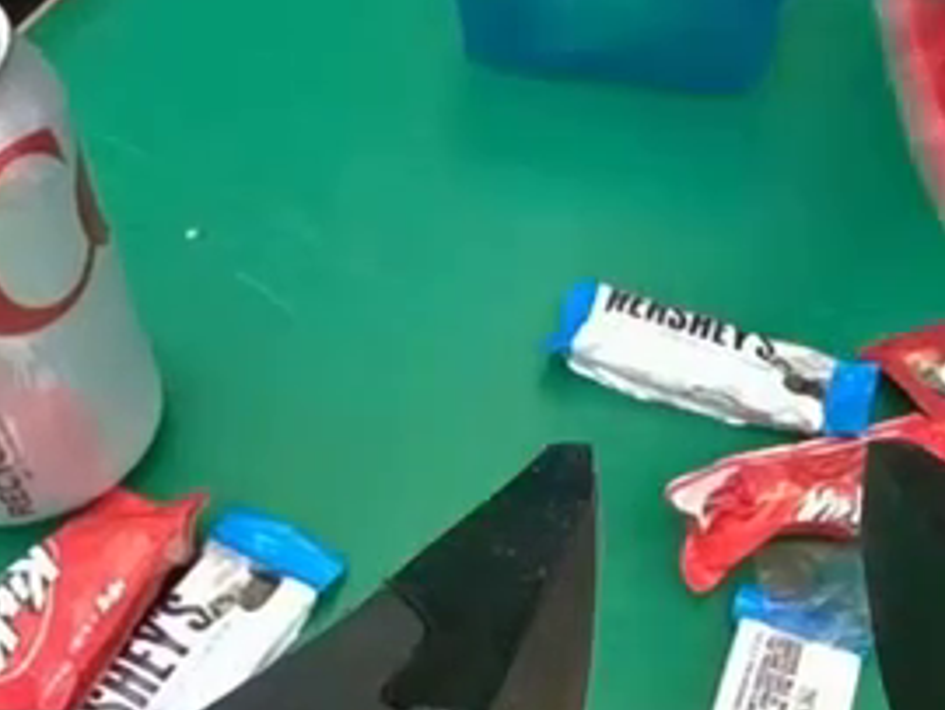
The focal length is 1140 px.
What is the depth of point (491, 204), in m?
0.376
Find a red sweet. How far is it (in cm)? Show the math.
Location: (50, 624)
Endpoints: (12, 565), (118, 651)
Size in the image = √((118 - 12)² + (651 - 565)²) = 136 px
Real size ≈ 3.2 cm
Depth = focal length · real size / size in the image = 1140 · 3.2 / 136 = 26.8 cm
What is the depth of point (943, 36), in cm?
26.3
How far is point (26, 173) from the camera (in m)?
0.221
